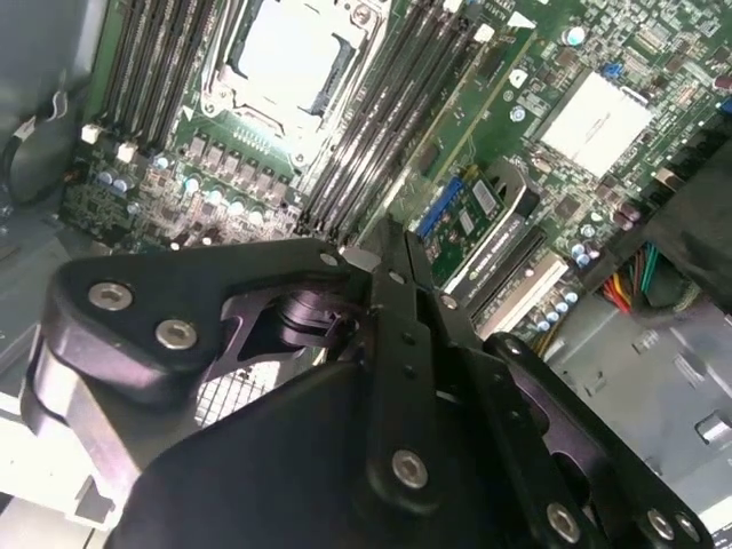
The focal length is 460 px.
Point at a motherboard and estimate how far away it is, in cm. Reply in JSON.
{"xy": [509, 126], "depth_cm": 25.1}
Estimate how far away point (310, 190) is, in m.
0.275
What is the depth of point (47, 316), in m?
0.070
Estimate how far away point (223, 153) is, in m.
0.263
